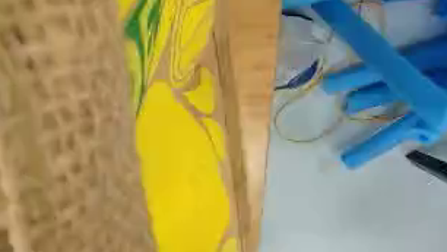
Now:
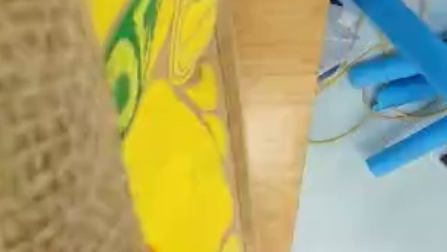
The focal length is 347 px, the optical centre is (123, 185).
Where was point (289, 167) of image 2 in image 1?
[261, 117]
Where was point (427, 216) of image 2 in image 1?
[398, 209]
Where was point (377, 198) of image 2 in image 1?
[353, 193]
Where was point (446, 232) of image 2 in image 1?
[416, 224]
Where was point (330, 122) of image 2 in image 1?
[309, 124]
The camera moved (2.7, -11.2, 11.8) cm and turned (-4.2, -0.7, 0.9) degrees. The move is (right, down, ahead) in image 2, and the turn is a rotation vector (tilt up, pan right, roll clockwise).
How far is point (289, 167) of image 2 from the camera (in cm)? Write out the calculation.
In image 1: (261, 117)
Lens distortion: small
With the camera's turn undone = (261, 117) rotated by (4.2, 0.7, -0.9) degrees = (267, 87)
Parallax in y = 87 − 167 = -80 px
Pixels from centre = 87 − 185 = -98 px
Depth = (focal length × move down − pixels from centre × move ahead) ÷ parallax = (347 × (-11.2) − (-98) × 11.8) ÷ (-80) = (-3886.4 − (-1156.4)) ÷ (-80) = -2730 ÷ (-80) = 34.1 cm
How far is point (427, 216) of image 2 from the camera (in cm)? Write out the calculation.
In image 1: (398, 209)
Lens distortion: too large to triangulate
Depth ≈ 103.3 cm
